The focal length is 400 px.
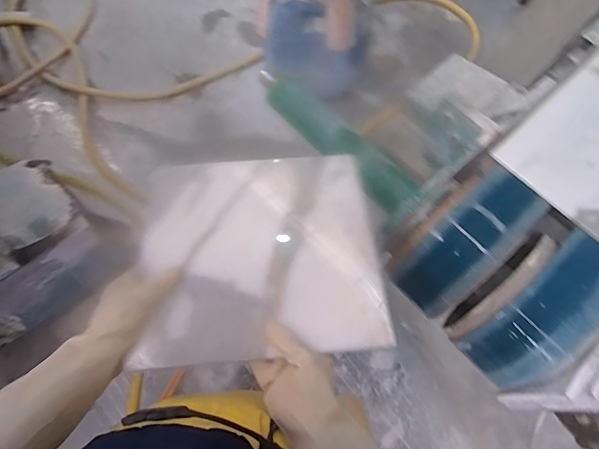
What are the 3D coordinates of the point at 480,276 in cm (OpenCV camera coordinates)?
(29.8, 8.6, 65.5)

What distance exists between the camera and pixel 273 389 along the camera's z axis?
442 millimetres

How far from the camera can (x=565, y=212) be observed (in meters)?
0.667

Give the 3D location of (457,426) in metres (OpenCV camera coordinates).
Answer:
(0.477, 0.610, 1.204)

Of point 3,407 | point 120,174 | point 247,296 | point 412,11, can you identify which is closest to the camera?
point 3,407

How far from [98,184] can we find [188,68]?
0.656m

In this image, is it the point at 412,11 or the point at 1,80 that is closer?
the point at 1,80

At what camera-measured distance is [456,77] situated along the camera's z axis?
123.4 cm

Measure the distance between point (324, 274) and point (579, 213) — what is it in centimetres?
47.1

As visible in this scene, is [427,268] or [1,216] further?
[1,216]

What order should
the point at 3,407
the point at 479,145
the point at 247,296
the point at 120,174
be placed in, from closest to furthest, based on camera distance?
the point at 3,407, the point at 247,296, the point at 479,145, the point at 120,174

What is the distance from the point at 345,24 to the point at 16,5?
1.489m

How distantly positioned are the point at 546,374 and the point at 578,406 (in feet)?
0.199

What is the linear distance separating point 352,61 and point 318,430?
1317 millimetres

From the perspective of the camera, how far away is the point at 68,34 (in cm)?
175.3

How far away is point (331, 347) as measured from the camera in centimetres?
45.6

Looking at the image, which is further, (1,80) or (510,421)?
(1,80)

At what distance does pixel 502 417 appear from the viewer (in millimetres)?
1199

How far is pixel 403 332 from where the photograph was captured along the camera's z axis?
51.02 inches

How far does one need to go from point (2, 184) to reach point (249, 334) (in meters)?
0.990

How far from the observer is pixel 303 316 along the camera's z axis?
47.8 cm

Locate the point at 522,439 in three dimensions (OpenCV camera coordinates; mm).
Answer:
(671, 646, 1192)

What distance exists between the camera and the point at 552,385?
0.636 meters
